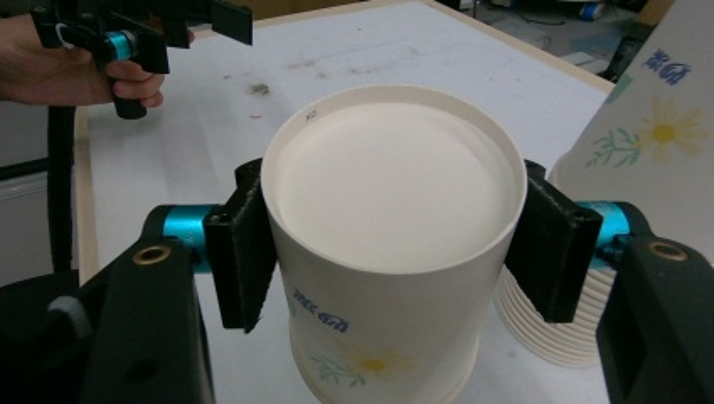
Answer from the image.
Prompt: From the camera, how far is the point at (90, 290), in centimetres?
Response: Approximately 6.8 centimetres.

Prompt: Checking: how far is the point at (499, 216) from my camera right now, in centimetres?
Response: Maybe 8.0 centimetres.

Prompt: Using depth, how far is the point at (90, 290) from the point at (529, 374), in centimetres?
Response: Best guess: 20.2 centimetres.

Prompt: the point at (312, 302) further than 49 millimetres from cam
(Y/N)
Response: Y

